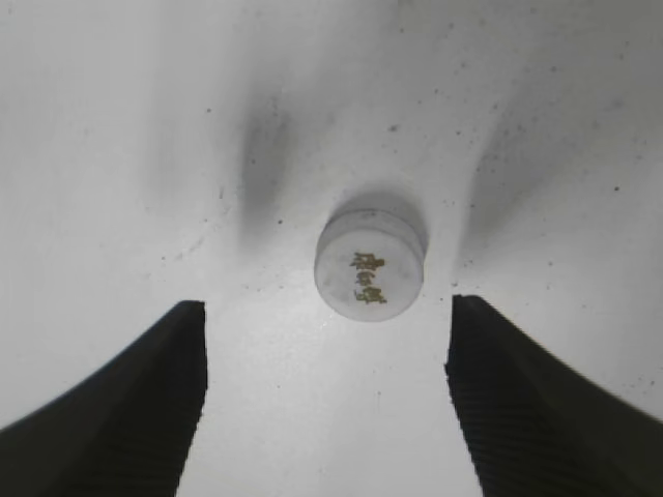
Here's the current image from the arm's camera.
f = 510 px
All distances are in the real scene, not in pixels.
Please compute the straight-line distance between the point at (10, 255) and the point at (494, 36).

Around 15.2cm, point to point.

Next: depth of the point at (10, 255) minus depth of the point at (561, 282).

2.3cm behind.

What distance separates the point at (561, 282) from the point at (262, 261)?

Just about 8.2cm.

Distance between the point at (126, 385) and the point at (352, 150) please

Looks like 7.5cm.

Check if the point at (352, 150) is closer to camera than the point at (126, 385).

Nope

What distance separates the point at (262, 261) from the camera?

Around 14.7cm.

